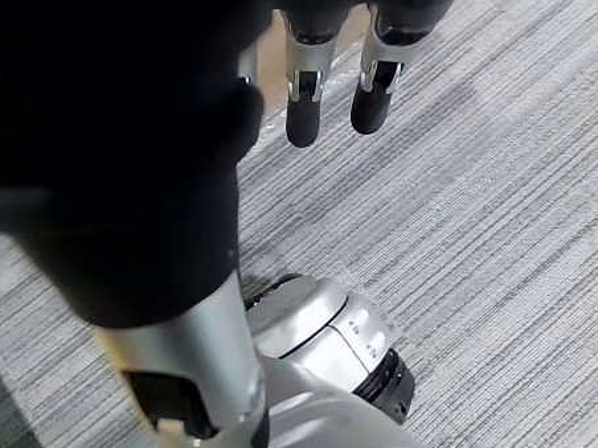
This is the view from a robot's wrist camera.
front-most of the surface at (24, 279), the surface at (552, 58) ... the surface at (24, 279)
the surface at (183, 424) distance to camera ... 9.5 centimetres
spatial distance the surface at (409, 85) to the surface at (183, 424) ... 59.6 centimetres
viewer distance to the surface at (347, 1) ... 7.2 centimetres
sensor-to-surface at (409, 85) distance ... 59.9 centimetres
